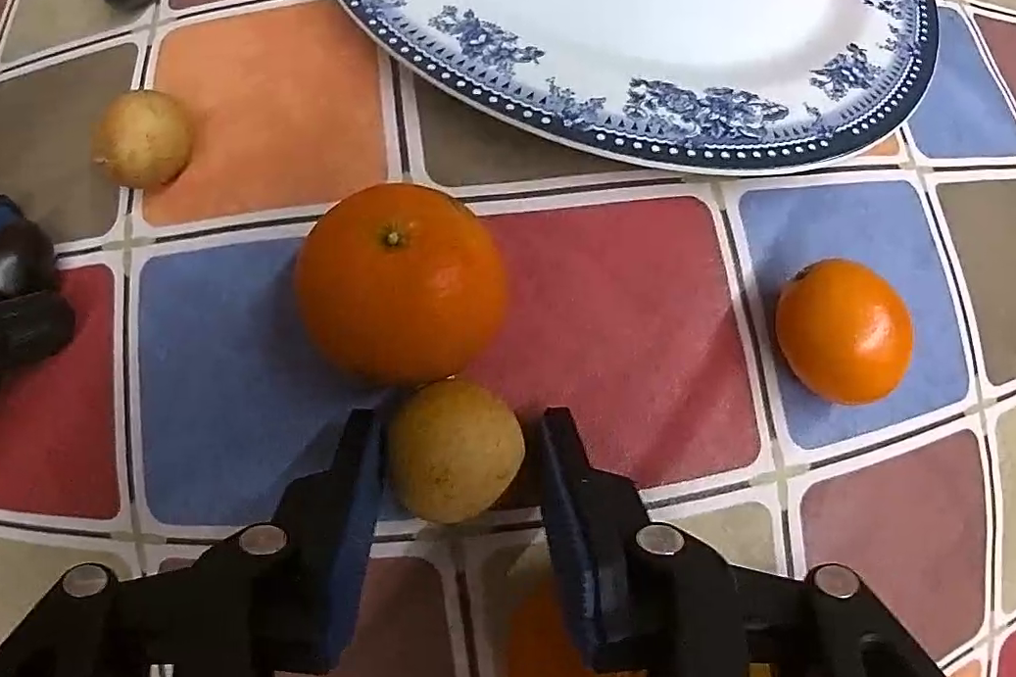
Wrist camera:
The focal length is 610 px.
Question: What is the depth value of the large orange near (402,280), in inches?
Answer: 4.1in

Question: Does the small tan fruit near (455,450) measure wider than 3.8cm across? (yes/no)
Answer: No

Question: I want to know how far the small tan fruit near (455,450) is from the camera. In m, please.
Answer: 0.102m

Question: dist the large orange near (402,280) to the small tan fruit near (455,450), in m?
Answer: 0.031m

